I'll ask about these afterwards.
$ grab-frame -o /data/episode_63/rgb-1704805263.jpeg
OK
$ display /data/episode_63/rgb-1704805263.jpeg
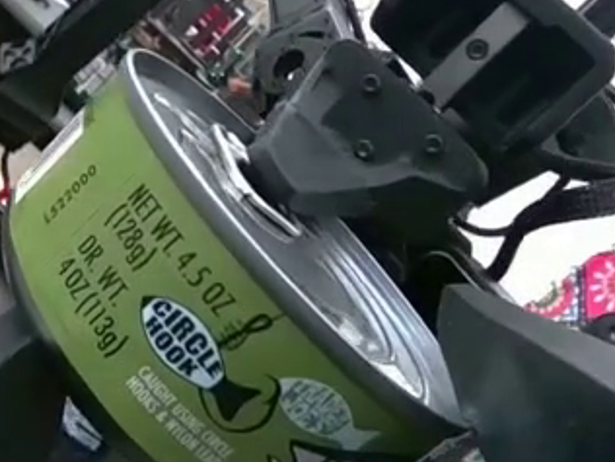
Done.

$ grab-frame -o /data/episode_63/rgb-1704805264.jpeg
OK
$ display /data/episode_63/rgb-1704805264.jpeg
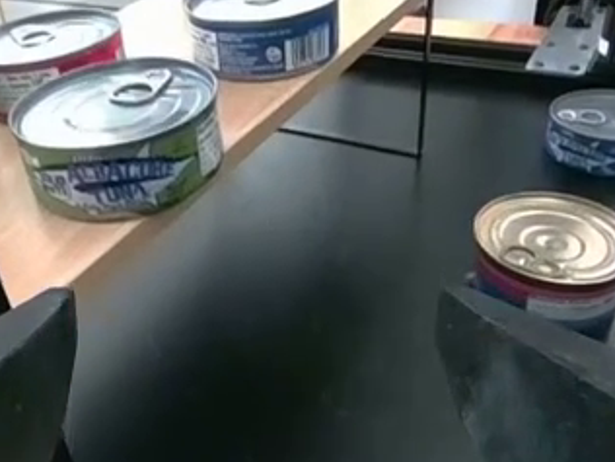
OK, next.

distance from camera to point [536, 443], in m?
Roughly 0.087 m

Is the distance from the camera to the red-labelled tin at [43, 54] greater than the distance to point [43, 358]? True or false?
True

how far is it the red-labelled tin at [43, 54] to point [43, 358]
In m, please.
Roughly 0.260 m

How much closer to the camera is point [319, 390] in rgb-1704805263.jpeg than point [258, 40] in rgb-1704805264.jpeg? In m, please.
0.235 m

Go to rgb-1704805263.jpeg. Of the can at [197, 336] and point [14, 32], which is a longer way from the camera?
Point [14, 32]

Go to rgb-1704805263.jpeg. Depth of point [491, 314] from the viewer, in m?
Roughly 0.097 m

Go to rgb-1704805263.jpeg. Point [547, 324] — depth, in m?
Roughly 0.095 m

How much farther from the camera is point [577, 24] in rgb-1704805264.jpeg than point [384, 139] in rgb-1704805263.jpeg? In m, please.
0.517 m

